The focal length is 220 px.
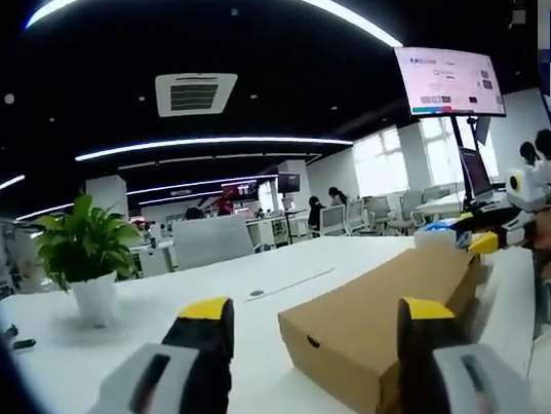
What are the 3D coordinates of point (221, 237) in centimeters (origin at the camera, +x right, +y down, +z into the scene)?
(-31.8, 17.5, 121.6)

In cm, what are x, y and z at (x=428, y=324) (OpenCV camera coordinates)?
(6.1, 5.0, 6.3)

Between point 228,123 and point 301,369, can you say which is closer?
point 301,369

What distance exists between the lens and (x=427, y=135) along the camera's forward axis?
12.670 ft

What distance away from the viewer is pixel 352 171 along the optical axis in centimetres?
557.2

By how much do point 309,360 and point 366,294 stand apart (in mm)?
108

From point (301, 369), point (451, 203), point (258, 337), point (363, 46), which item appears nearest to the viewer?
point (301, 369)

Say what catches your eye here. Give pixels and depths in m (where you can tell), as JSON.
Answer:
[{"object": "white bench", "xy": [265, 287], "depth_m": 0.604}, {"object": "potted green plant", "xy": [85, 256]}, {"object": "flat brown cardboard shoe box", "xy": [378, 323], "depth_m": 0.167}]

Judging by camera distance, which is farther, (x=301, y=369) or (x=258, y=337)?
(x=258, y=337)

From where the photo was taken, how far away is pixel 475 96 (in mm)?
577

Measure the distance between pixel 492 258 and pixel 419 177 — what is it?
480.4 cm

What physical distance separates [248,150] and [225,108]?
7.324 ft

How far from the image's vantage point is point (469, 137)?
2938mm

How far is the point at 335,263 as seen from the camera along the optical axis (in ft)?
2.323

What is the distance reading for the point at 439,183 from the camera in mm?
3774

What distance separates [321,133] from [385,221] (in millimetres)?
2531

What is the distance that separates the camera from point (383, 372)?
101 mm

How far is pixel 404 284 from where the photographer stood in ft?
0.749
